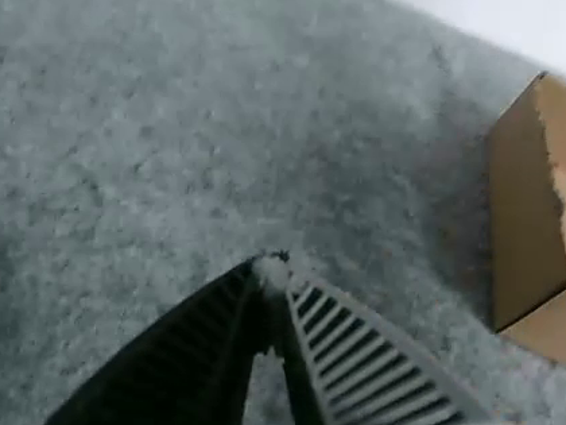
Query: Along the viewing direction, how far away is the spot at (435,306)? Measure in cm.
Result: 27 centimetres
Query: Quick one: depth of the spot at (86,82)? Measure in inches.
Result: 11 inches
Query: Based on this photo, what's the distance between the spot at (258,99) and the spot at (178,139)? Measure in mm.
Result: 58 millimetres
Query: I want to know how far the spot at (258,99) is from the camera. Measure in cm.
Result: 31 centimetres
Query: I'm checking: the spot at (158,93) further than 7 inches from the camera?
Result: yes
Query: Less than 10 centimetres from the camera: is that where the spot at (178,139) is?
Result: no
